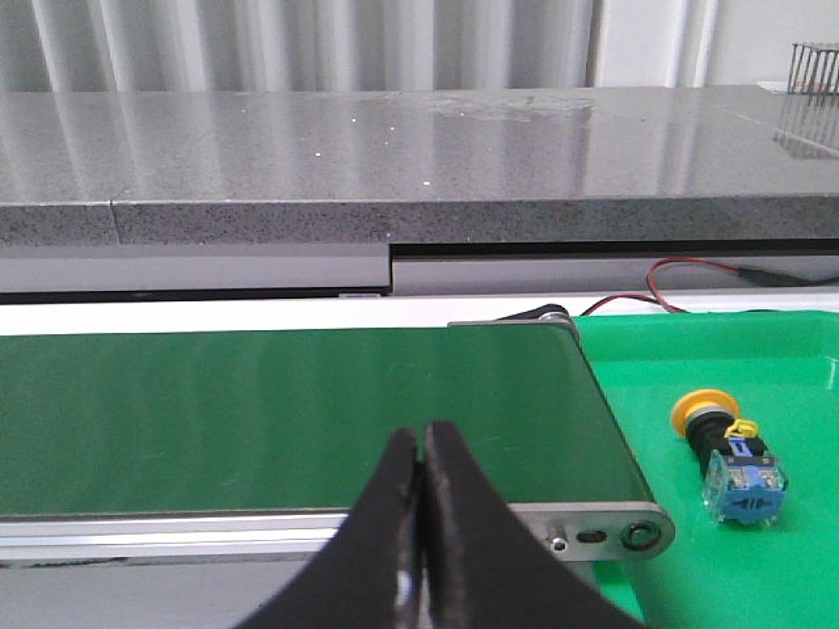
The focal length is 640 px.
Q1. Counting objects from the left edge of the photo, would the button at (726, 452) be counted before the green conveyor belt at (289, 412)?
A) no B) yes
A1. A

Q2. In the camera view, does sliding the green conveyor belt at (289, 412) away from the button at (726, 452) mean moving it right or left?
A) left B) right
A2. A

